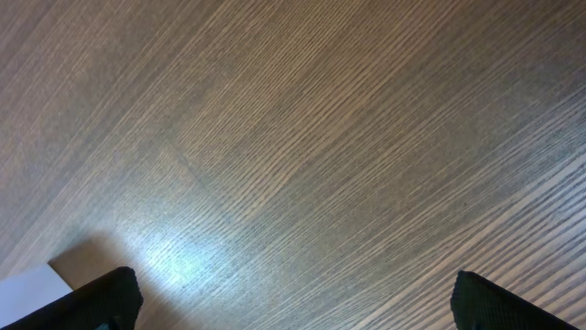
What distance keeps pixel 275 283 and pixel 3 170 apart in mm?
305

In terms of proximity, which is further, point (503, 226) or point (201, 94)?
point (201, 94)

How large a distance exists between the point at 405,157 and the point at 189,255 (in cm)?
20.0

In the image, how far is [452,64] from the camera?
0.727 feet

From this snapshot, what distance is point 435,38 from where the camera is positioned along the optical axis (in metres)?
0.223

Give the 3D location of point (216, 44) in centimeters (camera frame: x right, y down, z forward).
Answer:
(-6.2, -9.8, 26.2)

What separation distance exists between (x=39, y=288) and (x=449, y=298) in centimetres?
36.8

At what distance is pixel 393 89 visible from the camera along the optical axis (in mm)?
233

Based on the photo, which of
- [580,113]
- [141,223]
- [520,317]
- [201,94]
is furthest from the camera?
[141,223]

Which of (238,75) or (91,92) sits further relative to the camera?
(91,92)

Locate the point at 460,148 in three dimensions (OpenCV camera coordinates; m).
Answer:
(0.118, -0.012, 0.225)

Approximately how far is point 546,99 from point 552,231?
3.51 inches

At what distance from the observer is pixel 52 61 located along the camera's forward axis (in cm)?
30.4

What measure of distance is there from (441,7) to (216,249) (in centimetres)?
25.4

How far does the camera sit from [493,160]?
0.221 meters

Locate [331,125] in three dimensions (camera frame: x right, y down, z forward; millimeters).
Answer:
(29, -30, 246)

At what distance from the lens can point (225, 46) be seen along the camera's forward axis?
0.856 feet

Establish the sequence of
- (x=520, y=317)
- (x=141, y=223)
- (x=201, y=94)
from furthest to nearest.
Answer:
(x=141, y=223) > (x=201, y=94) > (x=520, y=317)

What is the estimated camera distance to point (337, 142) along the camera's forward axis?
0.806 ft

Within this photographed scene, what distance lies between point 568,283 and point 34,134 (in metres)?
0.467

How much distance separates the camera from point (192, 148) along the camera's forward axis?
27.6 cm

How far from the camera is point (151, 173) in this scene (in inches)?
11.35

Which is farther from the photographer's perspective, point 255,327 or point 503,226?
point 255,327
